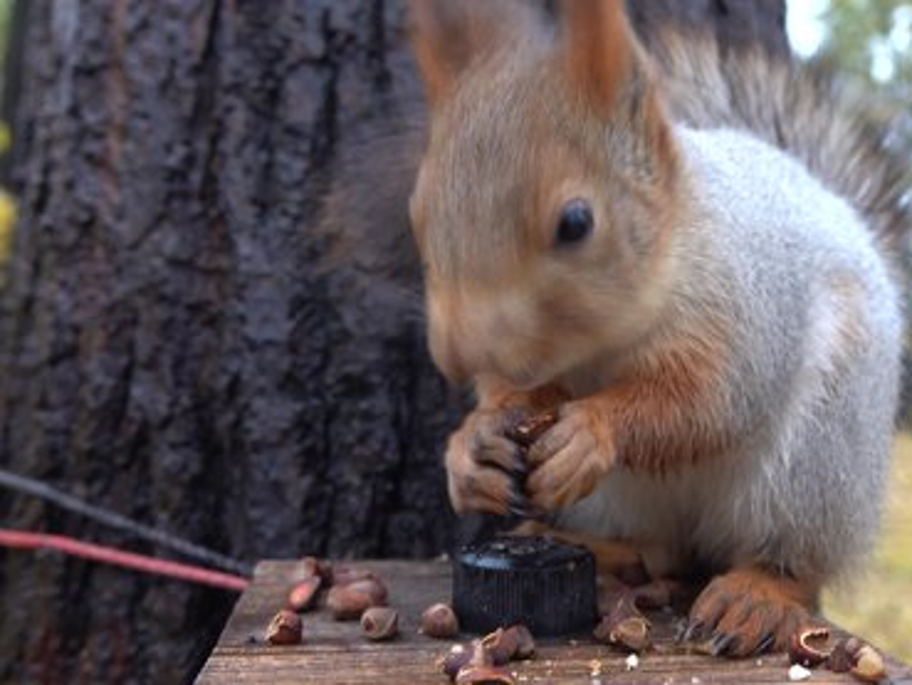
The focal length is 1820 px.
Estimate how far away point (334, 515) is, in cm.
50.1
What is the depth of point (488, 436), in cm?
39.2
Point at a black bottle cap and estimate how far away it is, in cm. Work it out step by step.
Position in the image: (525, 587)
Opposite edges: (453, 582), (594, 592)
Size in pixels = √((594 − 453)² + (592 − 582)²) = 141 px
True size ≈ 3.0 cm
Depth = focal length × true size / size in pixels = 1820 × 3.0 / 141 = 38.7 cm
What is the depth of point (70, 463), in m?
0.498
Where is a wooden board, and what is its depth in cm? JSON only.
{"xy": [537, 681], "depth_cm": 35.0}
